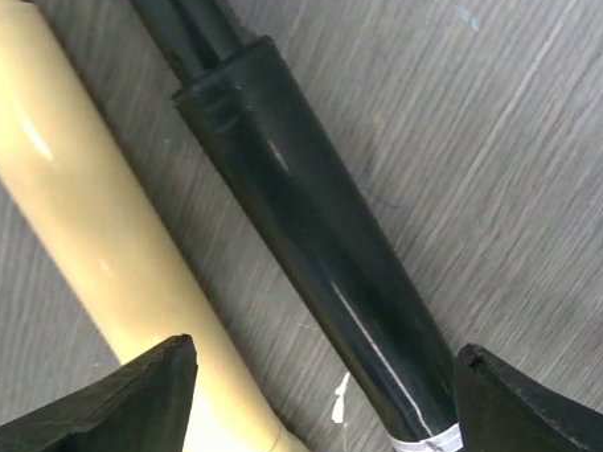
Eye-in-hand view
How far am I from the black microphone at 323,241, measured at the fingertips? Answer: 3.4 cm
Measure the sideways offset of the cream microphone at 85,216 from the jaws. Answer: left by 6.6 cm
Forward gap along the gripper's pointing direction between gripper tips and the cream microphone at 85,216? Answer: 3.4 cm
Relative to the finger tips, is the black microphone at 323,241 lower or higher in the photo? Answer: higher
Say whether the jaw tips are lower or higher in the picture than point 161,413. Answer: higher
